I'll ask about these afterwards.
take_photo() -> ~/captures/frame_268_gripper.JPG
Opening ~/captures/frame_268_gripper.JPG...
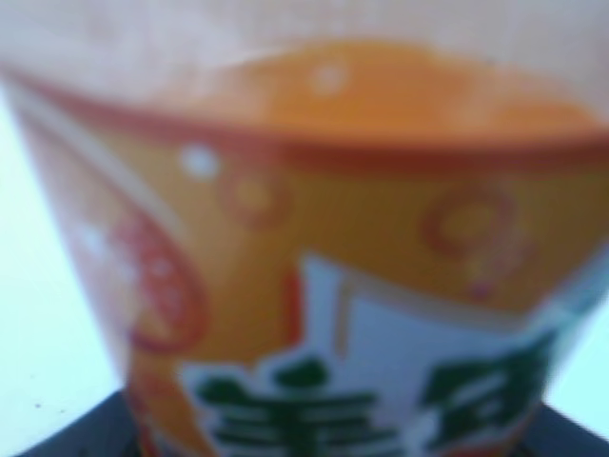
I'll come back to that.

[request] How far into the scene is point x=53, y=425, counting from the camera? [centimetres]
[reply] about 17.7 cm
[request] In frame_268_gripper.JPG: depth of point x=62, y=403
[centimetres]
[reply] about 18.4 cm
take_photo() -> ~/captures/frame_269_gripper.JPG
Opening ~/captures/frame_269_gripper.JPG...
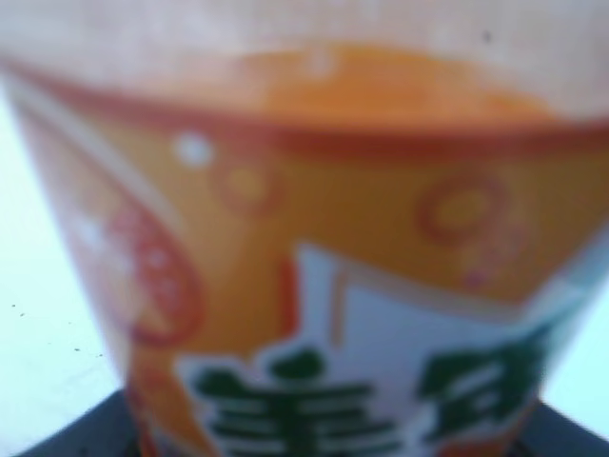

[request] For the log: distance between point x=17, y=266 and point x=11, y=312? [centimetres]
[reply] about 3.0 cm
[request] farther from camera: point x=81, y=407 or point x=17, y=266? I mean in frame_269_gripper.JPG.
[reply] point x=17, y=266
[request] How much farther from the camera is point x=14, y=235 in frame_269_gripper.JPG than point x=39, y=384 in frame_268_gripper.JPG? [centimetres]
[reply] 5.4 cm
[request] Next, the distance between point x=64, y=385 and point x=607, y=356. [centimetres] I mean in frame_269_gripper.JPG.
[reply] about 21.0 cm
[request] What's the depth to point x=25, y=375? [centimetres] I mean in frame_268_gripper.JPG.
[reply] about 19.6 cm
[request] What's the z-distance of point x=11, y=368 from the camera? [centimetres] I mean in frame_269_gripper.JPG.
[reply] about 18.9 cm
